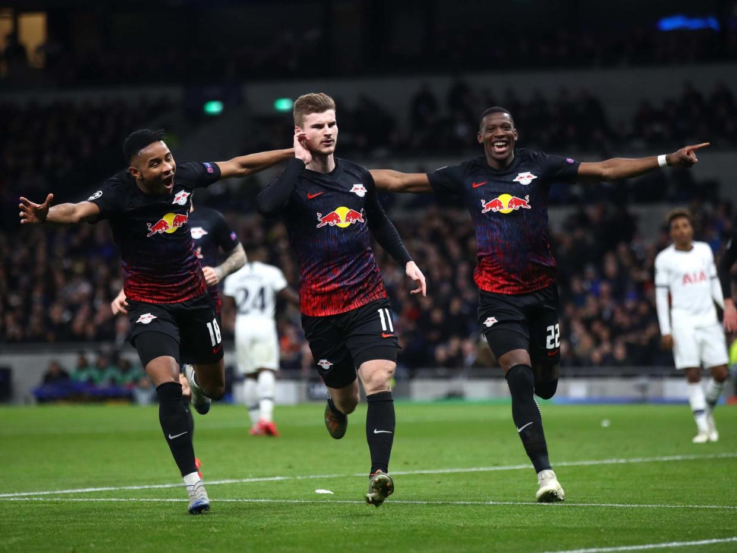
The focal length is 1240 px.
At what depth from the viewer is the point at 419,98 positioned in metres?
37.3

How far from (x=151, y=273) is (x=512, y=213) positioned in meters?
2.64

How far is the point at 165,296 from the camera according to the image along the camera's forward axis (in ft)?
28.5

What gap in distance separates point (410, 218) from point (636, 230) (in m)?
6.56

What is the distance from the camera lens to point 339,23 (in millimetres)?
43125

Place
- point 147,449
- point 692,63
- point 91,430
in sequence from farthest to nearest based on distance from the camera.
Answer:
1. point 692,63
2. point 91,430
3. point 147,449

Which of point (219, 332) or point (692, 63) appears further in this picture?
point (692, 63)

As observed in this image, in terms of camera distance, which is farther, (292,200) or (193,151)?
(193,151)

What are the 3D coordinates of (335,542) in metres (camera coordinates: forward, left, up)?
(6.63, 0.17, -1.42)

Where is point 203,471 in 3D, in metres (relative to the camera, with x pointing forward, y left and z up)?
(11.66, 1.56, -1.84)

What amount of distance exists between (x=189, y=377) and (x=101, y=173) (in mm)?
28940

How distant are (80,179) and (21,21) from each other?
9.53 m

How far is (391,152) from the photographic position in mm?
36344

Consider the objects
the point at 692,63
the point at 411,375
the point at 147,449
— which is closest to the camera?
the point at 147,449

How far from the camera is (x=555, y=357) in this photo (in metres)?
9.31

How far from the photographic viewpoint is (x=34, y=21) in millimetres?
45472

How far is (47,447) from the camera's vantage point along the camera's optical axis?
1550 cm

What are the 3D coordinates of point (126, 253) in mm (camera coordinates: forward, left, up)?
(8664, 1697, 162)

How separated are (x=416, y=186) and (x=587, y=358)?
1846 centimetres

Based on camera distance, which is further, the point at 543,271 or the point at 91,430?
the point at 91,430

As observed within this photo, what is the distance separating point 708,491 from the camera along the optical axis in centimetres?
923

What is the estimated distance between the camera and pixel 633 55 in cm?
3662

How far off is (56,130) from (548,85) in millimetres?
16158
